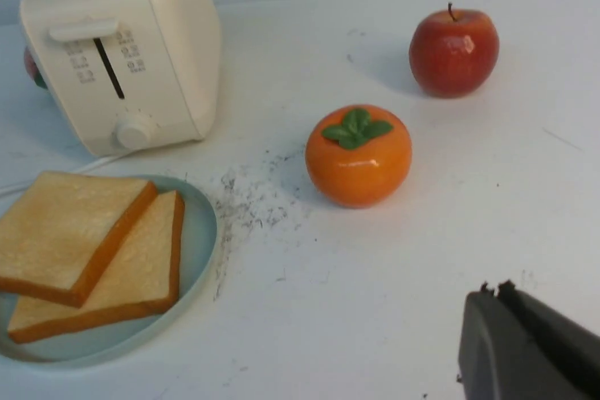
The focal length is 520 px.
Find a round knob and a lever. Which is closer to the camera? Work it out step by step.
Round knob: at (134, 133), depth ≈ 45.7 cm
Lever: at (83, 31), depth ≈ 40.1 cm
Compare the depths: 40.1 < 45.7
Answer: lever
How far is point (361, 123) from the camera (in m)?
0.393
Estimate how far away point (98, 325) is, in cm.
36.2
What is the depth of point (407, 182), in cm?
42.0
